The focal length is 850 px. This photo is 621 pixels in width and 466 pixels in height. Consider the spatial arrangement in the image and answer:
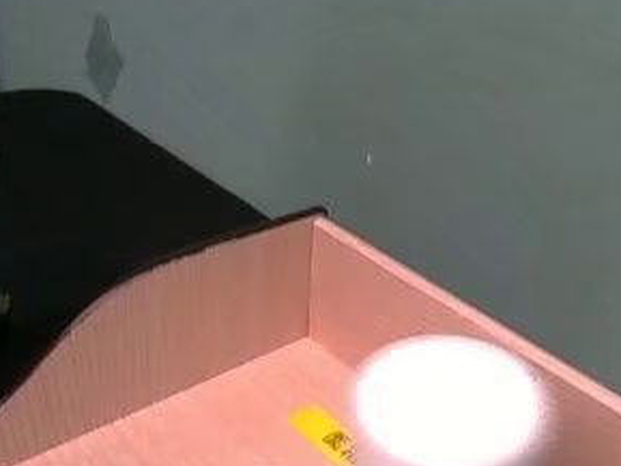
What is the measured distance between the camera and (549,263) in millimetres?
424

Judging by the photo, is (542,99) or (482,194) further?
(482,194)

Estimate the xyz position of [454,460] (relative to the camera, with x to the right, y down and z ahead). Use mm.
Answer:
(23, 36, 133)

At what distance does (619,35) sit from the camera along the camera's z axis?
356 millimetres

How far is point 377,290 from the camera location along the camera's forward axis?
0.30m

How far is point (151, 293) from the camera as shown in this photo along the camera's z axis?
285 mm

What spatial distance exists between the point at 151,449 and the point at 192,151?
424mm

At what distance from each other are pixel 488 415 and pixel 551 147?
287 millimetres

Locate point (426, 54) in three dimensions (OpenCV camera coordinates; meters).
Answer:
(0.063, -0.096, 0.453)

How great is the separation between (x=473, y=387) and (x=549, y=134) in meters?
0.28

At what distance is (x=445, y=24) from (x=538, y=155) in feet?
0.28

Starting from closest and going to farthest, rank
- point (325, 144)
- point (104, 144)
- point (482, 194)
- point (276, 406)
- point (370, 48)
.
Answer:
point (276, 406) < point (482, 194) < point (370, 48) < point (325, 144) < point (104, 144)

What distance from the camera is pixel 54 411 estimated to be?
0.915 feet

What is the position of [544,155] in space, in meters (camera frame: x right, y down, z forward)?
(0.116, -0.038, 0.407)

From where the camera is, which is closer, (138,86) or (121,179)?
(121,179)

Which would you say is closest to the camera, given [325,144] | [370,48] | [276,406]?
[276,406]

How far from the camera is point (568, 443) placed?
0.24 meters

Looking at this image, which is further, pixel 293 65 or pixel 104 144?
pixel 104 144

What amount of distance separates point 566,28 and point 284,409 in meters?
0.21

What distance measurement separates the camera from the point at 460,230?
0.47 metres

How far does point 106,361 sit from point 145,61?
45.8 cm

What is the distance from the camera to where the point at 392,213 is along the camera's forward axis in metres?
0.51

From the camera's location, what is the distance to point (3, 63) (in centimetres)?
94.1
